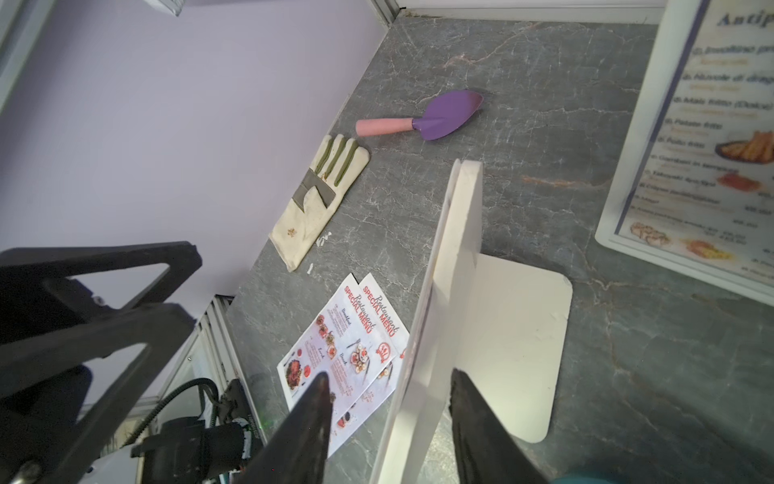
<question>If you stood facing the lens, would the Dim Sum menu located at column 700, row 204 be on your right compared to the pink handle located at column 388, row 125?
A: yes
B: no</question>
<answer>B</answer>
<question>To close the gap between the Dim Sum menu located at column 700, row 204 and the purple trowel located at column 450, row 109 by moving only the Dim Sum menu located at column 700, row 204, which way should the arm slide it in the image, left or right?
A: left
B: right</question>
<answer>A</answer>
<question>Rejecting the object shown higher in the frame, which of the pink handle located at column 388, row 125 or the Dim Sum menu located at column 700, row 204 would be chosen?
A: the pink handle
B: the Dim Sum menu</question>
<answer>B</answer>
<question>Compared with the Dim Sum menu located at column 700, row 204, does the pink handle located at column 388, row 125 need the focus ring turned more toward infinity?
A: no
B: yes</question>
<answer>B</answer>
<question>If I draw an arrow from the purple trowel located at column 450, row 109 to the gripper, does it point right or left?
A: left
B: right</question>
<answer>A</answer>
